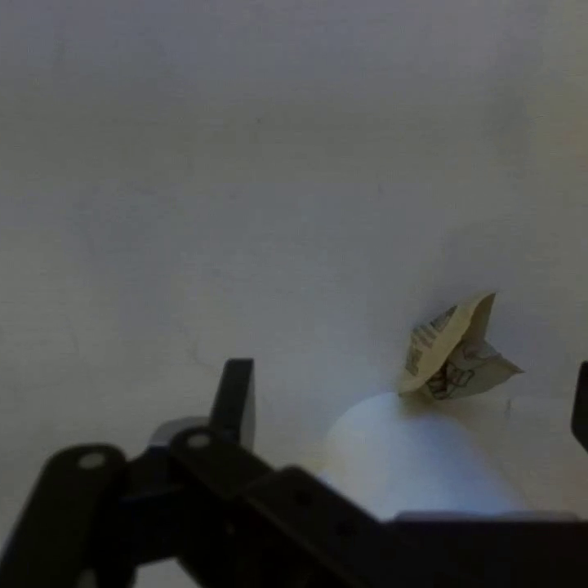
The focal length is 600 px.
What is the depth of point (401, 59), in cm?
16.9
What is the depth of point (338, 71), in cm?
16.7
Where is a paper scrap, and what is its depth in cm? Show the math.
Pixel: (455, 366)
Endpoints: (437, 316), (465, 395)
Apparent size = sqrt((465 - 437)^2 + (395 - 316)^2) = 84 px
True size: about 3.0 cm
Depth = focal length * true size / apparent size = 600 * 3.0 / 84 = 21.4 cm
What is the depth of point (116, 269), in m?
0.186
